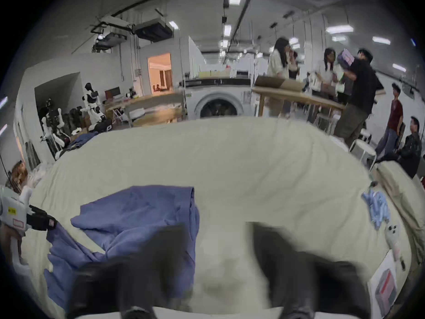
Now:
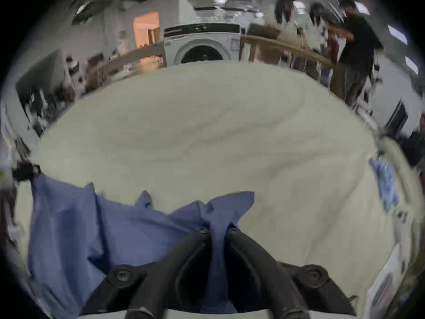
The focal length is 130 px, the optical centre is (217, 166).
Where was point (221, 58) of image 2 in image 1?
[235, 110]
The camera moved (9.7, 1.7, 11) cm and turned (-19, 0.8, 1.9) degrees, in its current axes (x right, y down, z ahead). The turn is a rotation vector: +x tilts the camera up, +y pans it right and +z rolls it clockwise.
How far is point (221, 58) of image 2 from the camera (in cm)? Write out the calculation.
Match in image 1: (235, 110)
Lens distortion: too large to triangulate
Estimated depth ≈ 81.4 cm
